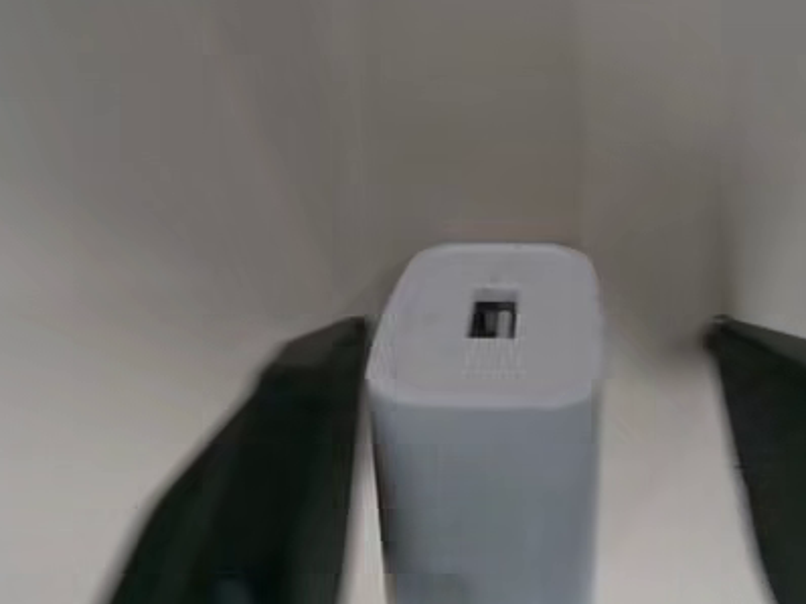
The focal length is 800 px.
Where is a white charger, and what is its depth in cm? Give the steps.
Pixel: (487, 483)
Opposite edges: (379, 497), (596, 497)
Size in the image = 596 - 379 = 217 px
True size: about 2.3 cm
Depth = focal length * true size / size in the image = 800 * 2.3 / 217 = 8.5 cm
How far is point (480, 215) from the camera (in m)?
0.103
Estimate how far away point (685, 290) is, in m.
0.104
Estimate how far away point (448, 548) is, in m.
0.085
